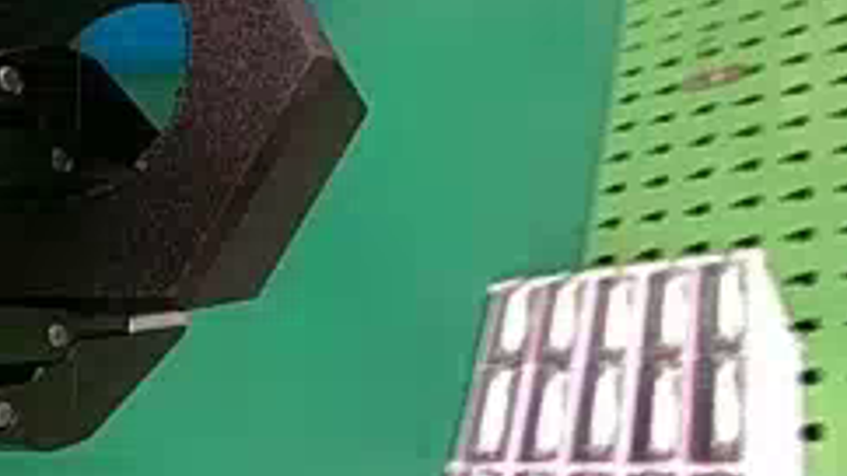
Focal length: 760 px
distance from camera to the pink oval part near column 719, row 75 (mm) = 895
